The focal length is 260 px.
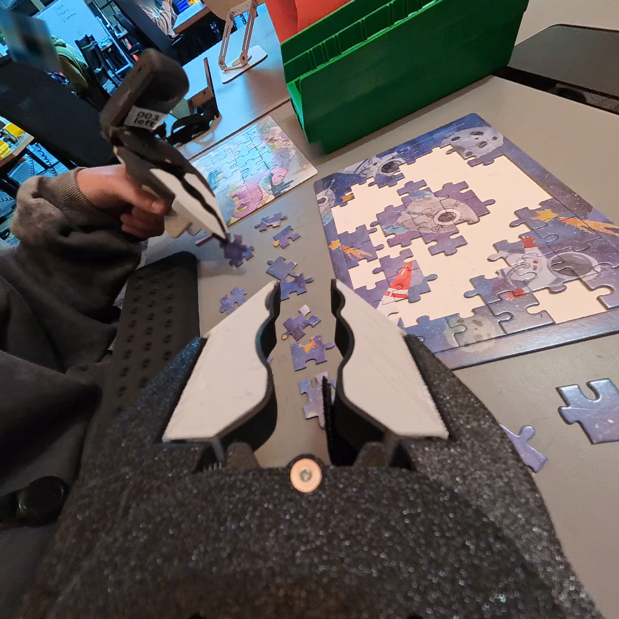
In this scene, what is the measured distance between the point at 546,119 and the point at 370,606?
1.374 feet

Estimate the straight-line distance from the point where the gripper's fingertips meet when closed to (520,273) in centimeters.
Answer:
17.5

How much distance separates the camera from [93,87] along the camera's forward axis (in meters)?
2.946

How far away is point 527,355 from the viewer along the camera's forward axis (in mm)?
175

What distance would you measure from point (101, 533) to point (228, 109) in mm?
873

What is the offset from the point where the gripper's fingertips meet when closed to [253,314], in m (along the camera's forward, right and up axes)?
(-0.047, -0.022, -0.017)

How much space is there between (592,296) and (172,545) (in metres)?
0.262

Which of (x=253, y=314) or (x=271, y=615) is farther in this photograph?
(x=253, y=314)

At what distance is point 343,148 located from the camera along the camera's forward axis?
0.392 metres

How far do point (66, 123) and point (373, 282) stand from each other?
4.350 feet

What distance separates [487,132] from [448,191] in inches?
3.91

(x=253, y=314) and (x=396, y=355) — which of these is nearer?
(x=396, y=355)

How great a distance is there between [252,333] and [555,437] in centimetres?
18.4

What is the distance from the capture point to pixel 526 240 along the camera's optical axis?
21.6cm

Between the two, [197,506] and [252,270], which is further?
[252,270]

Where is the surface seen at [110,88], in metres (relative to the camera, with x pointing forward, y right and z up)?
(3.395, -2.607, 2.894)

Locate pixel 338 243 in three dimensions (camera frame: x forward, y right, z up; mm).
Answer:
(292, 33, 74)

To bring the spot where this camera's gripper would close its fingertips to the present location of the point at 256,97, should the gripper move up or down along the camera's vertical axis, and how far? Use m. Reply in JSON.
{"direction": "up", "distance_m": 0.516}

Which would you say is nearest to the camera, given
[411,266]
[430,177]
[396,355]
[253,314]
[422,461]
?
[422,461]

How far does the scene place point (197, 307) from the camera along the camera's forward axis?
0.320 meters

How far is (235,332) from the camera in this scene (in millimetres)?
96

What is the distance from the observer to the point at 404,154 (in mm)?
331

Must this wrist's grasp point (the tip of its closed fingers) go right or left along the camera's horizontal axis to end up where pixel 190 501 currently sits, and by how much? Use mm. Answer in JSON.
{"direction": "left", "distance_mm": 21}

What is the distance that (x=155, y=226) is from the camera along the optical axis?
338 millimetres

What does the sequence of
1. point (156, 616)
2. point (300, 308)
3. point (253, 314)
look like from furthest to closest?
point (300, 308) > point (253, 314) > point (156, 616)

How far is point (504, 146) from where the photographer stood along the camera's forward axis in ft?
0.910

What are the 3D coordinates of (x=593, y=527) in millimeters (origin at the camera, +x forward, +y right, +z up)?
(129, 141, -108)
